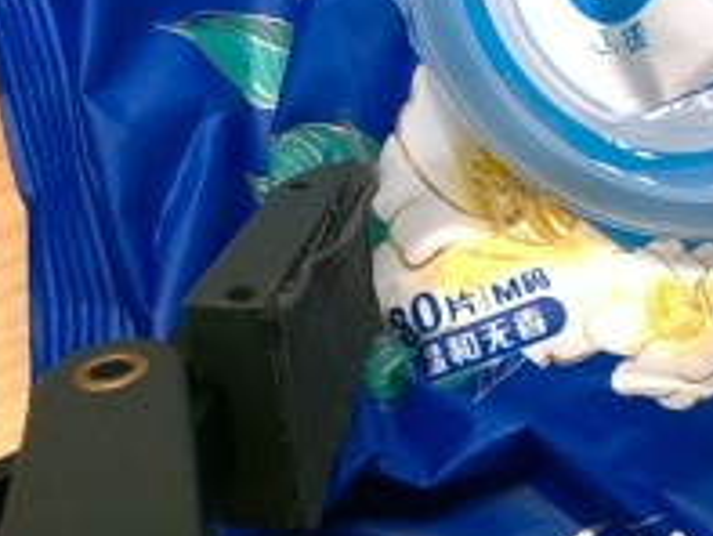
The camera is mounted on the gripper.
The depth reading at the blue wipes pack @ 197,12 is 9.9 centimeters.
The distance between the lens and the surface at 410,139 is 9.3 centimeters.
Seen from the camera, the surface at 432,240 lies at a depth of 9.2 centimeters.
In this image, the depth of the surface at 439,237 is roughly 9.2 centimeters.
